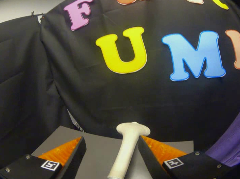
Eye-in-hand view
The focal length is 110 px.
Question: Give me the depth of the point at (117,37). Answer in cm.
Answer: 66.9cm, roughly.

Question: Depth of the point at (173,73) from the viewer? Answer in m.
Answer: Depth: 0.630m.

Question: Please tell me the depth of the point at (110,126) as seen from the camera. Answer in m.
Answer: The point at (110,126) sits about 0.921m away.

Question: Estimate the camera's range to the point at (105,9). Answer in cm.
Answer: 58.4cm, roughly.

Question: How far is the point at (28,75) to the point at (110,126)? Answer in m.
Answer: Straight line: 0.871m.

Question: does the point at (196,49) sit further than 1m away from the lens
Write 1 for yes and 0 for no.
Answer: 0

